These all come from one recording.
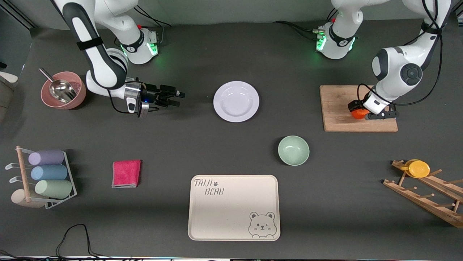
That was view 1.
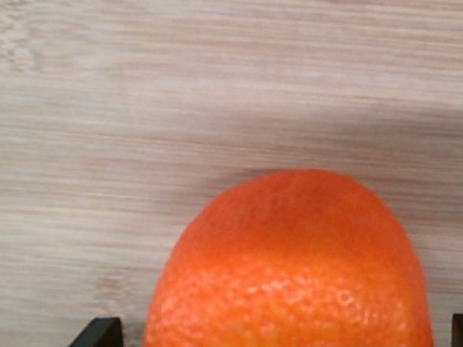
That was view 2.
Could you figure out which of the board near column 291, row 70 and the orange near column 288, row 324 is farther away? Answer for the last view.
board
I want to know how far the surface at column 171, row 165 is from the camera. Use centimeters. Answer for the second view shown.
16.6
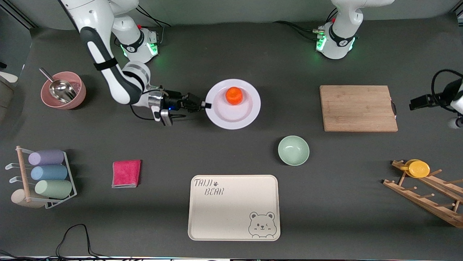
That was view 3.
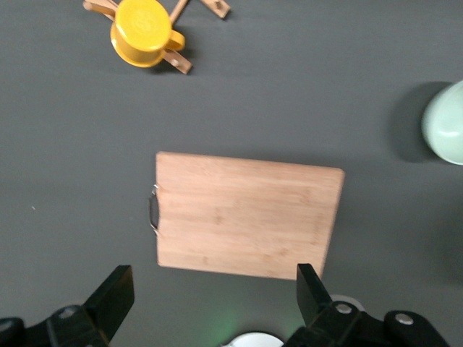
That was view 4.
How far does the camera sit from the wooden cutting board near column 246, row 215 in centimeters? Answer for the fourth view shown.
52.4
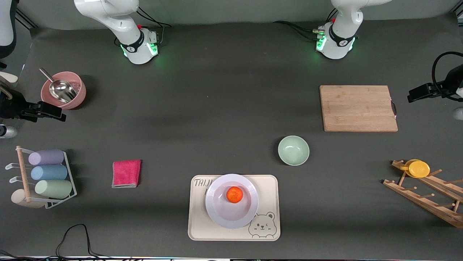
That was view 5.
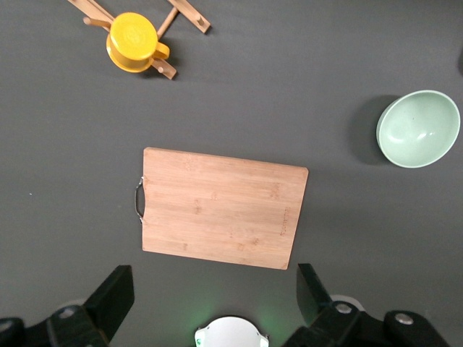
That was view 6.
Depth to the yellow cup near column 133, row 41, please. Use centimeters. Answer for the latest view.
41.2
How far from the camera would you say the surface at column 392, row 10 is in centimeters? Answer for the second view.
14.2
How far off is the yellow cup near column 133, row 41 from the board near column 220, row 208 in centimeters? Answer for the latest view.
34.2
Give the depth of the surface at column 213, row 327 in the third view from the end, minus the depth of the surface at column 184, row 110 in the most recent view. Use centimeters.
8.9
